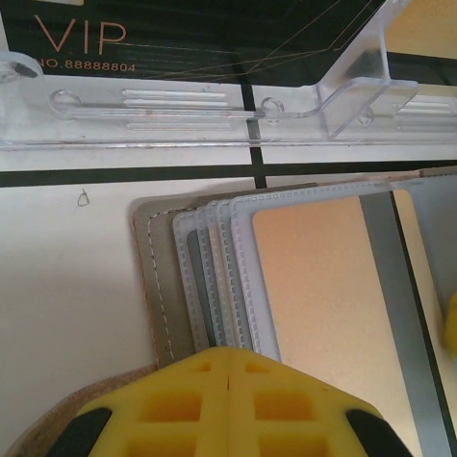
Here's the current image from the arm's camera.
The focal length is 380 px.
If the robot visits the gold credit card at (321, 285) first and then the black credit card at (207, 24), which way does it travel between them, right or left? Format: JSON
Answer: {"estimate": "left"}
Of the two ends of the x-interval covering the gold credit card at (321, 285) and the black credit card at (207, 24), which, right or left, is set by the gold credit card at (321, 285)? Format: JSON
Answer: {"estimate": "right"}
